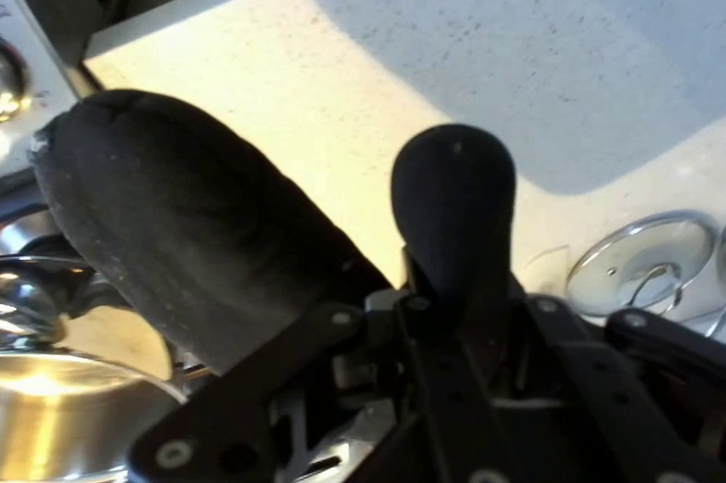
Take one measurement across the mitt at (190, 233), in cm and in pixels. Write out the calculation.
Physical size ≈ 7.0 cm
Edges: (127, 300), (265, 157)
Size in the image = √((265 − 127)² + (300 − 157)²) = 199 px
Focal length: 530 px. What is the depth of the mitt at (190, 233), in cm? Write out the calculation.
Depth = focal length × physical size / size in the image = 530 × 7.0 / 199 = 18.6 cm
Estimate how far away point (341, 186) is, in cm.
44.0
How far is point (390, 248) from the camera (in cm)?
50.6
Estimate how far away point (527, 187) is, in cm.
48.0
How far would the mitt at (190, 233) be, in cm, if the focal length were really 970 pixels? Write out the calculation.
Depth = focal length × physical size / size in the image = 970 × 7.0 / 199 = 34.1 cm
